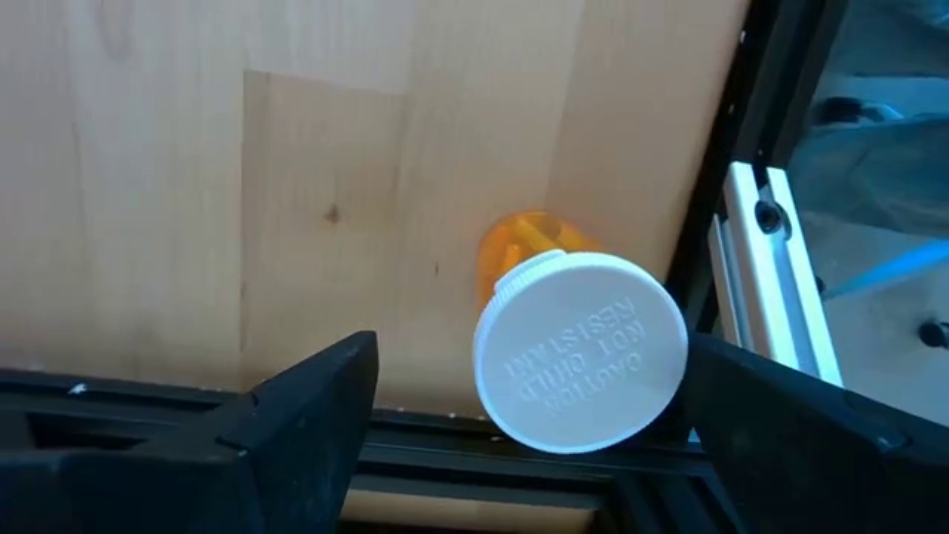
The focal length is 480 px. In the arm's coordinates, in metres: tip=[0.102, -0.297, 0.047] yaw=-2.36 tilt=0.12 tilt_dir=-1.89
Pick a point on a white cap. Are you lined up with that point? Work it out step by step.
White cap: pixel (583, 352)
Where the gripper would land: (523, 354)
Offset right in the image ≈ 0.009 m
Offset up in the image ≈ 0.008 m
Image right, in the arm's axes = (cos(yaw), sin(yaw)) = (cos(-2.36), sin(-2.36)) = (-0.710, -0.704)
Image up, in the arm's axes = (-sin(yaw), cos(yaw)) = (0.704, -0.710)
Move = offset right × image right + offset up × image up = 0.009 × (-0.710, -0.704) + 0.008 × (0.704, -0.710) = (-0.001, -0.012) m
Target = tip + move = (0.102, -0.297) + (-0.001, -0.012) = (0.101, -0.309) m
Distance to move = √((-0.001)² + (-0.012)²) = 0.012 m
Lined up (within 0.02 m)? 0.012 < 0.02, so yes
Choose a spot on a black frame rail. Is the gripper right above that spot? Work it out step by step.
Black frame rail: pixel (722, 162)
Where the gripper would land: (523, 354)
Offset right in the image ≈ 0.076 m
Offset up in the image ≈ 0.038 m
Image right, in the arm's axes = (cos(yaw), sin(yaw)) = (cos(-2.36), sin(-2.36)) = (-0.710, -0.704)
Image up, in the arm's axes = (-sin(yaw), cos(yaw)) = (0.704, -0.710)
Move = offset right × image right + offset up × image up = 0.076 × (-0.710, -0.704) + 0.038 × (0.704, -0.710) = (-0.027, -0.080) m
Target = tip + move = (0.102, -0.297) + (-0.027, -0.080) = (0.075, -0.377) m
Distance to move = √((-0.027)² + (-0.080)²) = 0.084 m
Lined up (within 0.02 m)? 0.084 ≥ 0.02, so no
